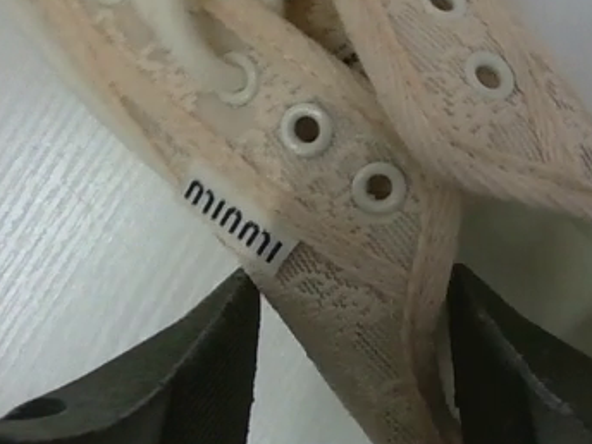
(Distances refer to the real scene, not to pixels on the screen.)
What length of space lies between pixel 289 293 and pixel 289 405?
0.244ft

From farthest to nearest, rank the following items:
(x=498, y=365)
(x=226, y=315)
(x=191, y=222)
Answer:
1. (x=191, y=222)
2. (x=226, y=315)
3. (x=498, y=365)

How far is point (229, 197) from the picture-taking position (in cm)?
12.7

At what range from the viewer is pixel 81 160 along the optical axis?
18.1 cm

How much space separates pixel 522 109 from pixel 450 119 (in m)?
0.014

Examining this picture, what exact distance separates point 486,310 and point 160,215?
0.324 ft

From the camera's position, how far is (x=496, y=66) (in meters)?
0.117

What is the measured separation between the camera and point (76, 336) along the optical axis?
0.188m

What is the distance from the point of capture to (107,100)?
0.133m

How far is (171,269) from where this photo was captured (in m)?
0.184

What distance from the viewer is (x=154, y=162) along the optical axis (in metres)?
0.133

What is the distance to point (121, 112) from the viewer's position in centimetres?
13.2

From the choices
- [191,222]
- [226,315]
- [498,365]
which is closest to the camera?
[498,365]

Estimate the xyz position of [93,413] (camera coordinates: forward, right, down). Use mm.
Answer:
(77, -22, 21)

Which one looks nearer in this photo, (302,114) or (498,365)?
(498,365)

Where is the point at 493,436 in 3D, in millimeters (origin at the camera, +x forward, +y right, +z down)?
(96, 29, 31)

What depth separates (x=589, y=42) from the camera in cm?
17.1

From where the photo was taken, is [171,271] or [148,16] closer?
[148,16]

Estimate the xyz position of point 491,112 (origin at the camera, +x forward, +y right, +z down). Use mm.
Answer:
(115, 34, -19)

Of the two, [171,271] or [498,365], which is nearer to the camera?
[498,365]

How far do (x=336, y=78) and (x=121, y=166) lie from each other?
3.12 inches

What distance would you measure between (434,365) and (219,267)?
0.250 ft

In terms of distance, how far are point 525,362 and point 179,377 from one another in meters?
0.046
